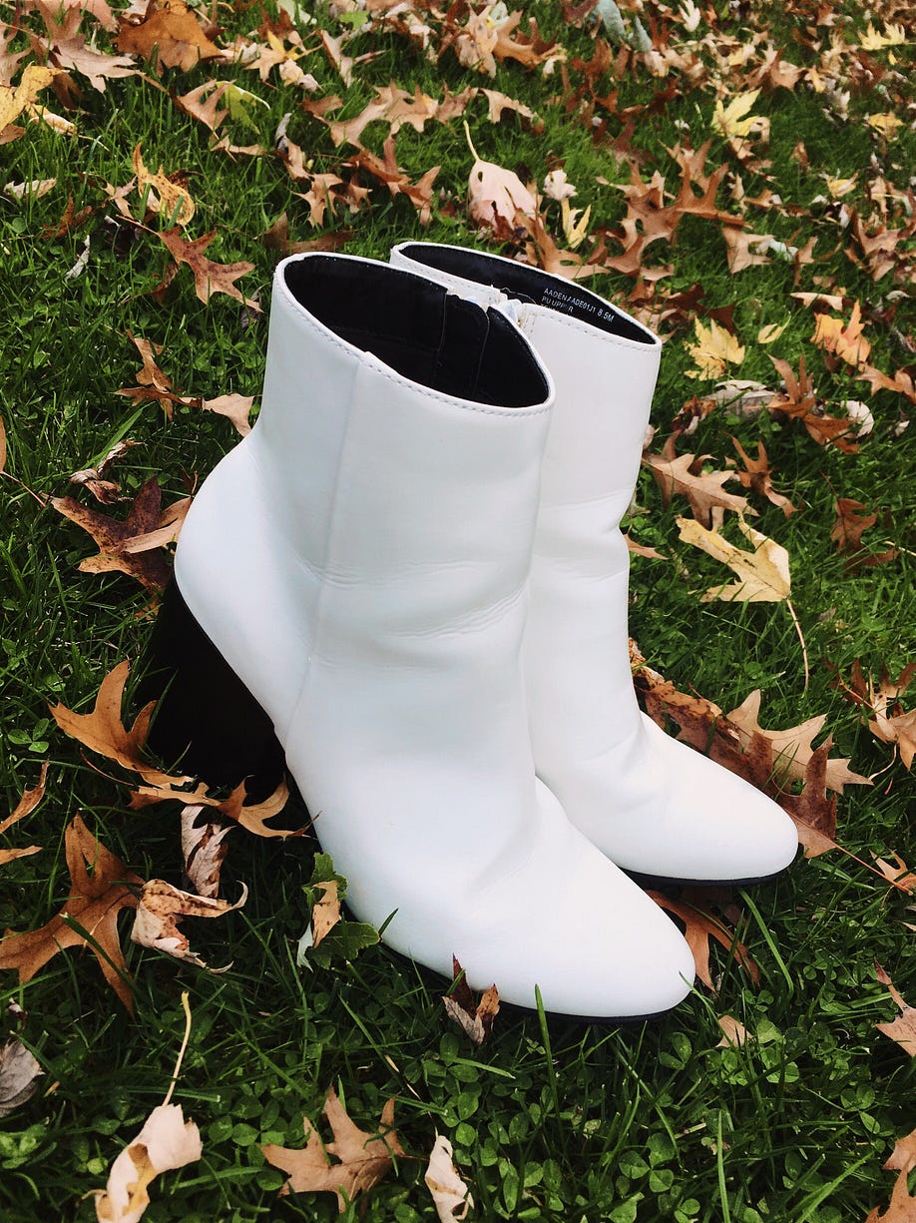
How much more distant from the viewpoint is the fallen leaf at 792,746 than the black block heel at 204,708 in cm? 13.3 centimetres
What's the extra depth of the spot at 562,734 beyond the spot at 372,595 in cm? 10.2 centimetres
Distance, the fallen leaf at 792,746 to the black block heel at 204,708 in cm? 27.8 centimetres
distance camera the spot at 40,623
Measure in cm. 52.3 centimetres
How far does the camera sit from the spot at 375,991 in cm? 46.7 centimetres
